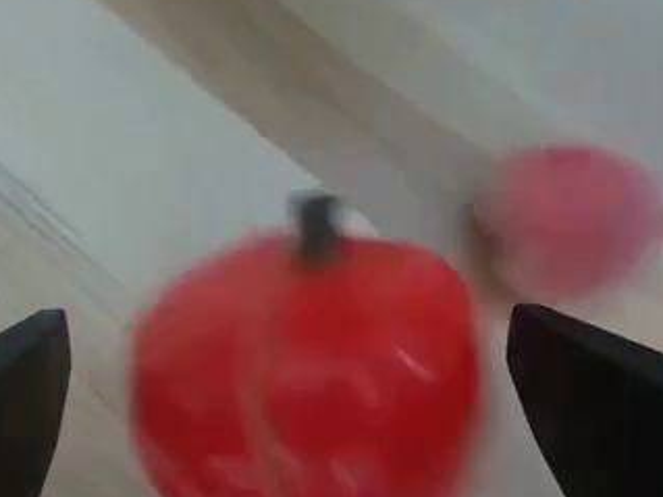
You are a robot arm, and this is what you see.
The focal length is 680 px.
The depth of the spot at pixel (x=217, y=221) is 14.2 centimetres.
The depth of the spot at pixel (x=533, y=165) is 12.8 centimetres.
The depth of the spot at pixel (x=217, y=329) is 9.5 centimetres.
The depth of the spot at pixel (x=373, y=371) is 9.0 centimetres.
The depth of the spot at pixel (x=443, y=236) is 14.6 centimetres.
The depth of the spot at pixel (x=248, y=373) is 9.0 centimetres.
